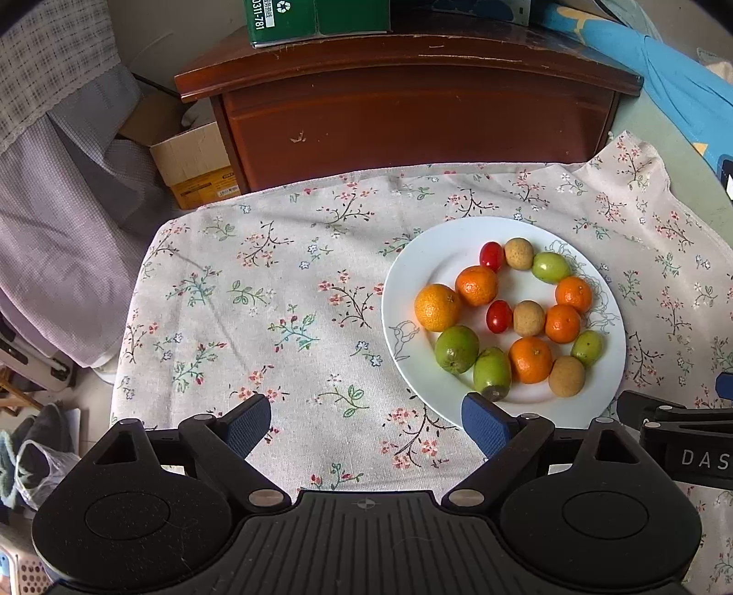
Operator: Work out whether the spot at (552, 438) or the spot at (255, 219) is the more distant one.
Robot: spot at (255, 219)
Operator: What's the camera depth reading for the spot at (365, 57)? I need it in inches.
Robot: 8.7
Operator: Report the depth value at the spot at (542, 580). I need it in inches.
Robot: 1.4
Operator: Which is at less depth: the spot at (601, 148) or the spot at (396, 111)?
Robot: spot at (396, 111)
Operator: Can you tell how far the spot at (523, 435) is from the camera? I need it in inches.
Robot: 3.3
